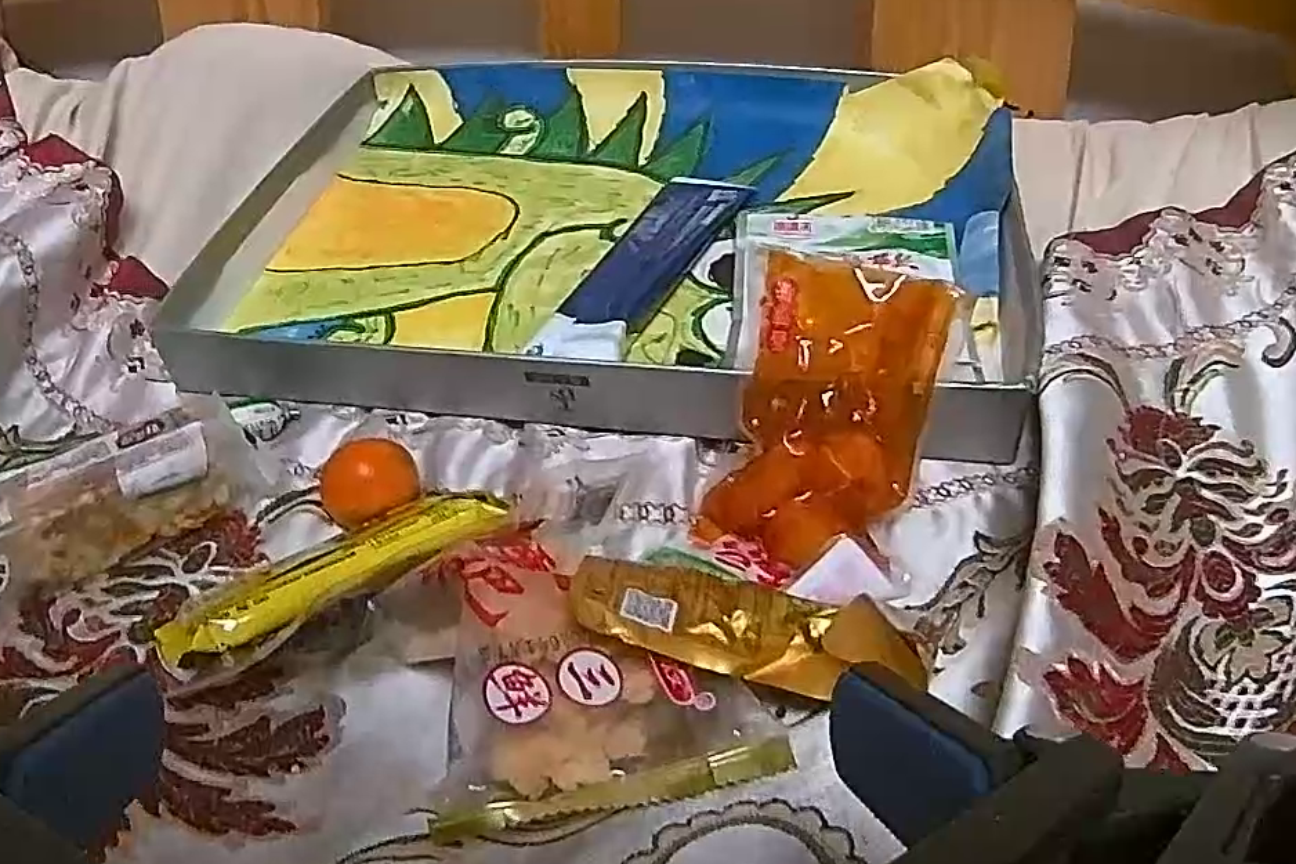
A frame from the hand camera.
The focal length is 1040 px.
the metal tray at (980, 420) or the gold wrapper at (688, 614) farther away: The metal tray
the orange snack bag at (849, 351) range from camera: 306mm
